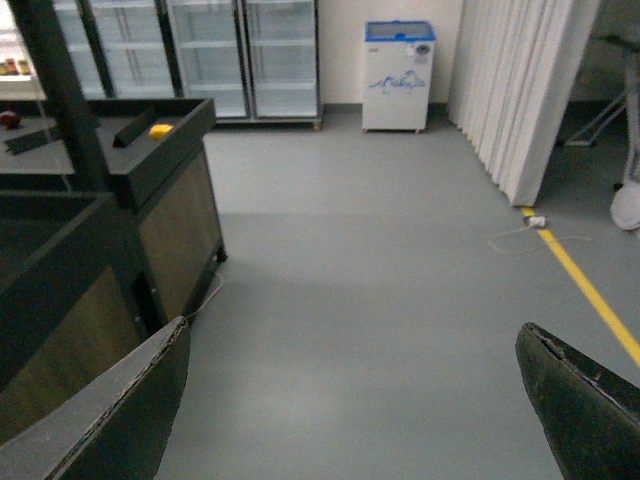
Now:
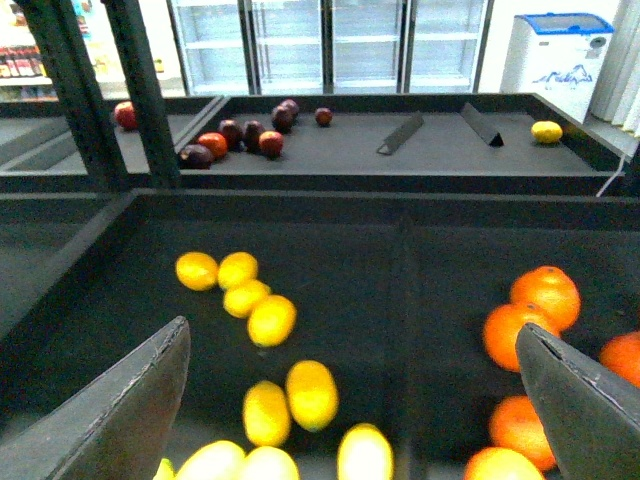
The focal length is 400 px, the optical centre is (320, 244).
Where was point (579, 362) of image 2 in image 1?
on the gripper
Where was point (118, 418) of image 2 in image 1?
on the gripper
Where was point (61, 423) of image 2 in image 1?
on the gripper
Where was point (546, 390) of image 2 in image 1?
on the gripper
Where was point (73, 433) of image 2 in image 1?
on the gripper
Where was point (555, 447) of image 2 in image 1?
on the gripper
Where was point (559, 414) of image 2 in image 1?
on the gripper
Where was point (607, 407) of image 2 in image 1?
on the gripper
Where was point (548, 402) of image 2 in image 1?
on the gripper
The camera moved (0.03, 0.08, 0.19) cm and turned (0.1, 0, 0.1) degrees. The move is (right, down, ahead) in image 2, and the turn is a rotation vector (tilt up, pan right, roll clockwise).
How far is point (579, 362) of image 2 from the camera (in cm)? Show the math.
In image 1: it moves with the camera, so can't triangulate
Depth by eye ~ 8.2 cm
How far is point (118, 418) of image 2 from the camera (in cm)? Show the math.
In image 1: it moves with the camera, so can't triangulate
Depth by eye ~ 7.0 cm
